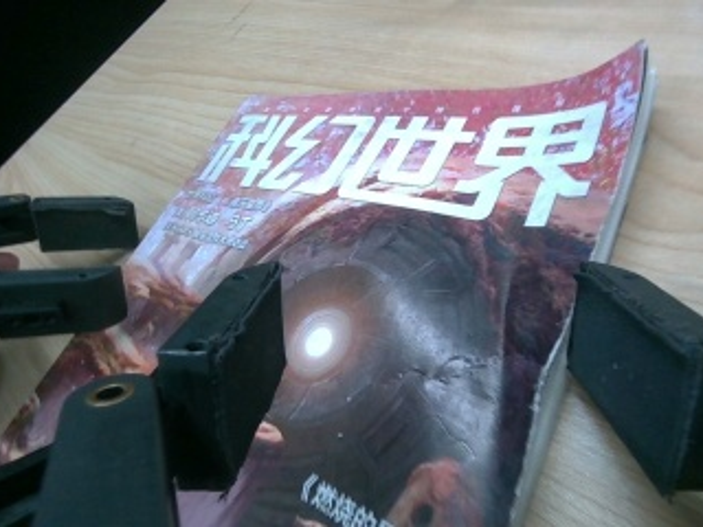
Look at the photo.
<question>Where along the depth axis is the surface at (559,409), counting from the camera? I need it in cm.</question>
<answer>10.6</answer>
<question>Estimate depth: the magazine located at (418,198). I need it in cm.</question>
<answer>14.8</answer>
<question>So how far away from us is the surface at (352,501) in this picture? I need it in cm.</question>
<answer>10.8</answer>
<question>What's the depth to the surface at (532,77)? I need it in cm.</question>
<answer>16.4</answer>
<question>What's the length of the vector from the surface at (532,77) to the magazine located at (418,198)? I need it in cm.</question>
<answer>6.5</answer>
